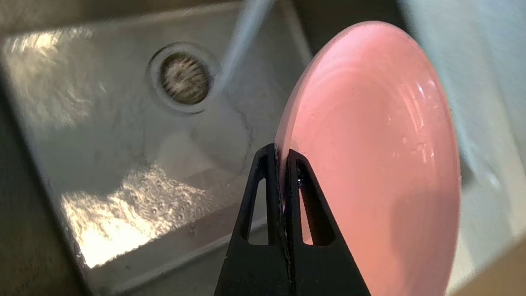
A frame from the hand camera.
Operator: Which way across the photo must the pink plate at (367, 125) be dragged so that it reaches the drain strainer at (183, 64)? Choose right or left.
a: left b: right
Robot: a
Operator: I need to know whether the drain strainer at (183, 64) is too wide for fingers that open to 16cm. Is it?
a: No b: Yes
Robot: a
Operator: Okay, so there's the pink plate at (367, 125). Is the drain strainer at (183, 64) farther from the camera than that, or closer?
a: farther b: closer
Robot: a
